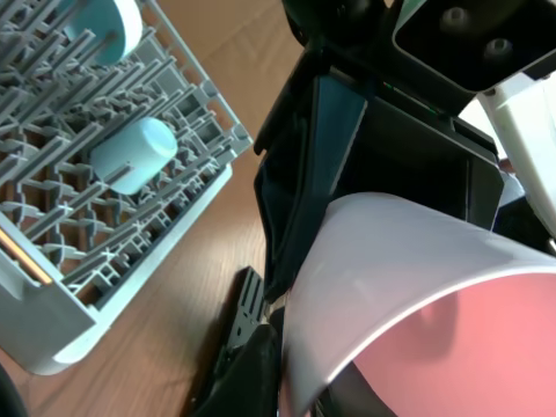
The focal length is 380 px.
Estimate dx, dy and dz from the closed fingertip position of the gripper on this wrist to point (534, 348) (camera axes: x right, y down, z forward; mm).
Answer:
(69, 6, 7)

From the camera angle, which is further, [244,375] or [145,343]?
[145,343]

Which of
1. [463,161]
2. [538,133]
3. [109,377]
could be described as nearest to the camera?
[463,161]

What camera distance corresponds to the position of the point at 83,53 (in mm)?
513

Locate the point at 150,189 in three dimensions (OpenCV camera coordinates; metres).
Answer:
(-0.181, -0.027, 0.540)

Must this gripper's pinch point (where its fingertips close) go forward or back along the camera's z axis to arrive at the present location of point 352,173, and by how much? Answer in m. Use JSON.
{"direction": "forward", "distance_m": 0.071}

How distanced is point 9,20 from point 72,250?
280mm

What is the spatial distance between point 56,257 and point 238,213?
0.407 m

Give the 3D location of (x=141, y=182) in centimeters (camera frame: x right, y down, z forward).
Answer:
(-17.1, -3.3, 48.2)

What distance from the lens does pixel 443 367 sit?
12.5 cm

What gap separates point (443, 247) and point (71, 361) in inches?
14.35

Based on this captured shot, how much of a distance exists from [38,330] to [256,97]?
0.674 metres

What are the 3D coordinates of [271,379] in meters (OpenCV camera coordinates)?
(-0.001, 0.032, 0.070)

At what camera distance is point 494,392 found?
111 mm

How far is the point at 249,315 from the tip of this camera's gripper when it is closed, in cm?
51.2

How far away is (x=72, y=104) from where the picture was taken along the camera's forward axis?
46.9 centimetres

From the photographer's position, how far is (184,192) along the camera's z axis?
62.3cm

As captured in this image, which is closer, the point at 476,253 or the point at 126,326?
the point at 476,253

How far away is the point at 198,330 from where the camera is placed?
52.4cm

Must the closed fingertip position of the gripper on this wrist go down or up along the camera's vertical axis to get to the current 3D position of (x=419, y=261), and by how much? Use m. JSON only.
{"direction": "up", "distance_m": 0.023}

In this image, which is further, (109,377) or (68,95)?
(68,95)

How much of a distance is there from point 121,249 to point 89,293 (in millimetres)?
67

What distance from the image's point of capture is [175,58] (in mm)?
650

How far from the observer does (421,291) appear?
0.066 meters

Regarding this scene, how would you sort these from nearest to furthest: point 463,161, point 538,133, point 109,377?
point 463,161 → point 538,133 → point 109,377

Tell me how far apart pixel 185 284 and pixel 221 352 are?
0.355 feet

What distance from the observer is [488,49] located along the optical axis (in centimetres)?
12.8
